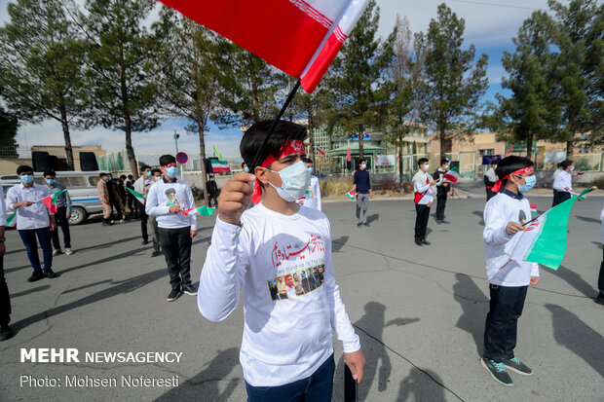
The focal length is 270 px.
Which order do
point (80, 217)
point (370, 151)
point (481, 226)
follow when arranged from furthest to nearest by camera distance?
point (370, 151) → point (80, 217) → point (481, 226)

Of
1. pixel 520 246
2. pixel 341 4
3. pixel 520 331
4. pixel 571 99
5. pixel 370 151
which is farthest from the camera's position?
pixel 370 151

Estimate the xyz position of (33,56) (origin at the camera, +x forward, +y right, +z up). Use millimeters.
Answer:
(12781, -12778, 6864)

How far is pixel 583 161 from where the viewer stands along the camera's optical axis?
72.8 feet

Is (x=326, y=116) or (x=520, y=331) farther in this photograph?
(x=326, y=116)

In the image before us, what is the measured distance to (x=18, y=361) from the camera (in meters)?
2.96

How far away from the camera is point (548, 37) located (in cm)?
1744

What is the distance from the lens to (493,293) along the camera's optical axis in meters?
2.55

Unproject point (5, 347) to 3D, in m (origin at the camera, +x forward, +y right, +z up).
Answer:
(3.21, -3.55, -1.76)

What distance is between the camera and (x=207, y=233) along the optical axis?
351 inches

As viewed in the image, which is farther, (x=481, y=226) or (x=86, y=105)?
(x=86, y=105)

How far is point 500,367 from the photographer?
2527mm

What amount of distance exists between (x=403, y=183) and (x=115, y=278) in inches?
698

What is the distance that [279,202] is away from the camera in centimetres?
145

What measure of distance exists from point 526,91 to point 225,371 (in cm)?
2337

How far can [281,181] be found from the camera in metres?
1.41

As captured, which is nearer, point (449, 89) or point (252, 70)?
point (252, 70)

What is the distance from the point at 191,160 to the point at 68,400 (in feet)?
67.1

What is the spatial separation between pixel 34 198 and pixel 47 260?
4.26ft

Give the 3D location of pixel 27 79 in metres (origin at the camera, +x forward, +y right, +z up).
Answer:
(13.91, -14.21, 6.31)

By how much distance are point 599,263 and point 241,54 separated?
1472 centimetres

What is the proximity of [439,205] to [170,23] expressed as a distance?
14.8 metres

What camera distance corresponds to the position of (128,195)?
13117 millimetres
